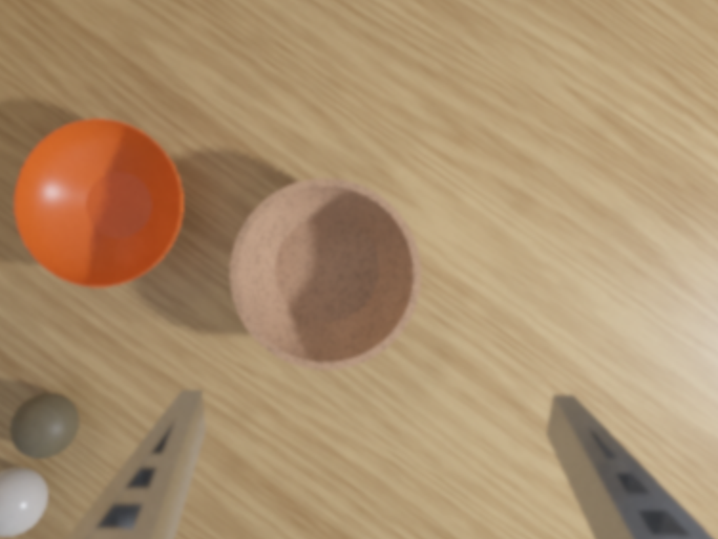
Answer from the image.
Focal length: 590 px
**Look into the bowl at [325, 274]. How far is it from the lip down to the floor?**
44 millimetres

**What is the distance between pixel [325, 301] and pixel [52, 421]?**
196 millimetres

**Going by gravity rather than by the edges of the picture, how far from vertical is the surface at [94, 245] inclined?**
54°

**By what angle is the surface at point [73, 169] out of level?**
40°

